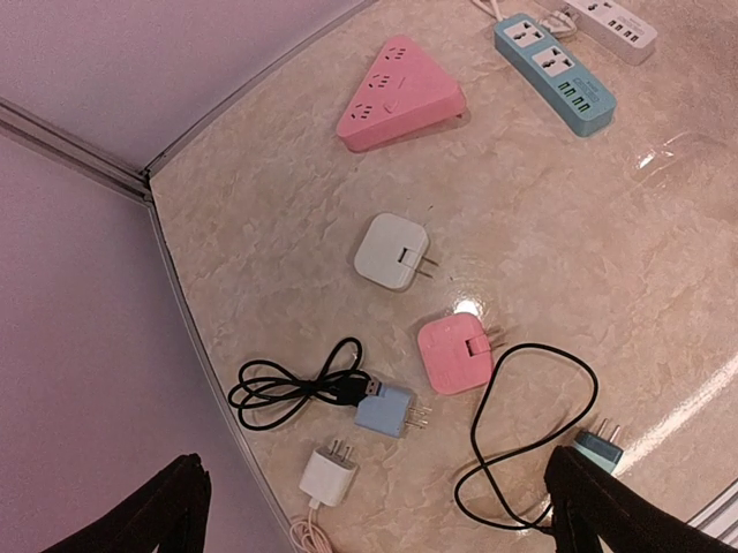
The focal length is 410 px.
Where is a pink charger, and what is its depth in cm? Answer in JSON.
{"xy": [454, 342], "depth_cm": 34.0}
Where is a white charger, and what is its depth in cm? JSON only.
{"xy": [396, 242], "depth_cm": 37.6}
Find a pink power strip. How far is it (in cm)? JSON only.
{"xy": [406, 92], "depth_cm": 37.9}
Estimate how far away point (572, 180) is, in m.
0.349
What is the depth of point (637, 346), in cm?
30.1
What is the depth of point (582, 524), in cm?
7.7
